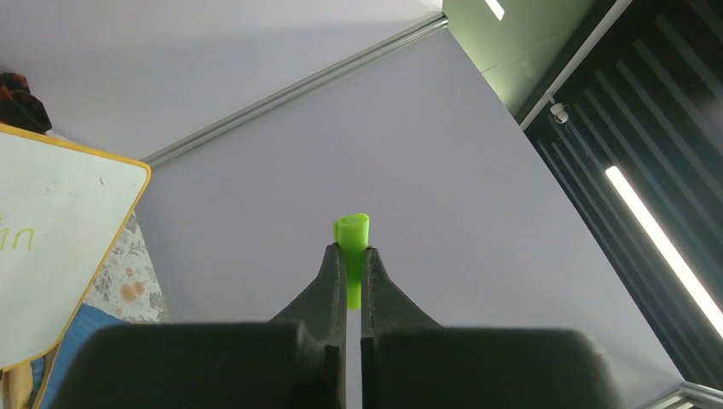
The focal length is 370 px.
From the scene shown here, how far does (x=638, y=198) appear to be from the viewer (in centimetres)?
209.0

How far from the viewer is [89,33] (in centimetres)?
59.7

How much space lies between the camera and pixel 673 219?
1.96 metres

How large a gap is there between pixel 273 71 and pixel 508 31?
1.58 m

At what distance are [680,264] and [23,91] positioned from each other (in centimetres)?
276.8

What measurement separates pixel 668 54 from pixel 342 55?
156.3 cm

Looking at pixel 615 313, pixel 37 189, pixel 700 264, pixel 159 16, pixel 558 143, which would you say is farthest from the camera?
pixel 558 143

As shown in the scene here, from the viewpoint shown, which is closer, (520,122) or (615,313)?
(615,313)

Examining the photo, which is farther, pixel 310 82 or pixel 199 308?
pixel 310 82

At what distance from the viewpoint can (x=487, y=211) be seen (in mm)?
858

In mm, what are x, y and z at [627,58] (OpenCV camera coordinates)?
(1290, -734, 1767)

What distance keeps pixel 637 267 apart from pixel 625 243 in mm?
182

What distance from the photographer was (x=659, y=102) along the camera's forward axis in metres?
1.73

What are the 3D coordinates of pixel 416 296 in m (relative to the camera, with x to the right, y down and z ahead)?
(0.121, 0.201, 0.837)

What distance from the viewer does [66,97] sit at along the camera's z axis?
2.252 ft

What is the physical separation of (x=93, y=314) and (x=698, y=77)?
7.178 feet

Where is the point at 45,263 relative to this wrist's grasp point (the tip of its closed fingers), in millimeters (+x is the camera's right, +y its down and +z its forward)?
(-339, 40, 239)

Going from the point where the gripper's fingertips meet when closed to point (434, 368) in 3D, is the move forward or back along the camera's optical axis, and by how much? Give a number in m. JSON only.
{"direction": "back", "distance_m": 0.118}

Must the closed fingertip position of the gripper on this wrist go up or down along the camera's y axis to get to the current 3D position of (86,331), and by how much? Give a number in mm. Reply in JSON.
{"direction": "down", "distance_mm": 170}

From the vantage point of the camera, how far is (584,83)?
2086mm

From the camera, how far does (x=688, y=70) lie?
1548 millimetres

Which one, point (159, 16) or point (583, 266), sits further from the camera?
point (583, 266)

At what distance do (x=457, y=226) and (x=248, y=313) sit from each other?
0.53 m

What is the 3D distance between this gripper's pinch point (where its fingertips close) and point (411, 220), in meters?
0.73

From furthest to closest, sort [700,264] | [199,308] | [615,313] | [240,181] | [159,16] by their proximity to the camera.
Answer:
[700,264]
[240,181]
[199,308]
[615,313]
[159,16]

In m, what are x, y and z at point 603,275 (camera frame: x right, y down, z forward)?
(0.531, 0.148, 0.803)

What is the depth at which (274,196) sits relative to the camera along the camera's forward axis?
3.023 ft
